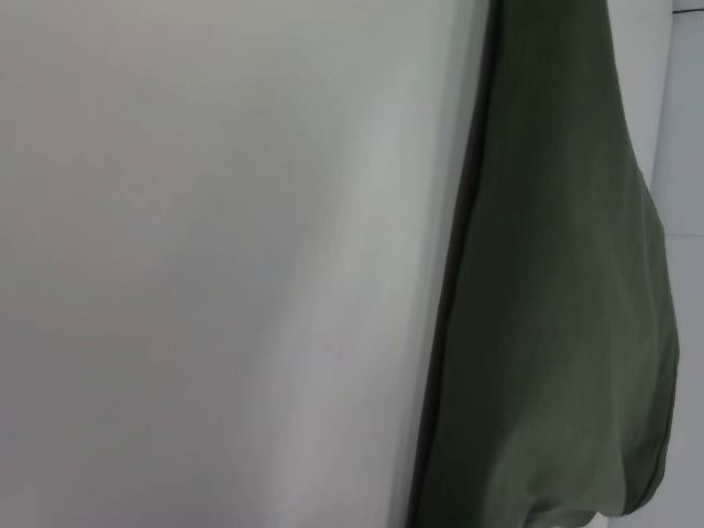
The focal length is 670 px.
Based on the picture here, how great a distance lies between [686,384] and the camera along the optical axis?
0.751 m

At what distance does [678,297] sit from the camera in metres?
0.804

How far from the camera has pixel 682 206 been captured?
33.79 inches

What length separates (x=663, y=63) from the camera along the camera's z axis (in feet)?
3.004

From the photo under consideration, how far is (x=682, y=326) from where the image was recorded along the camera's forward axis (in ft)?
2.573

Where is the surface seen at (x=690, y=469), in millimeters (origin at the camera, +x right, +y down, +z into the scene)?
(361, 210, 706)

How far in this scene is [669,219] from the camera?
857 millimetres

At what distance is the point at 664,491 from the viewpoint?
2.314 feet

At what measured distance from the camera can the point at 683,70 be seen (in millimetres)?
950

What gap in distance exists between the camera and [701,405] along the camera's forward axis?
733mm

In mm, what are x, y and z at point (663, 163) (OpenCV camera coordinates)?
(423, -140, 898)

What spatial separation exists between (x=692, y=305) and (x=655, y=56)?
0.973 ft

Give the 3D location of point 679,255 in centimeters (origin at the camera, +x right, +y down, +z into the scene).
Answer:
(40.9, -1.6, 82.8)
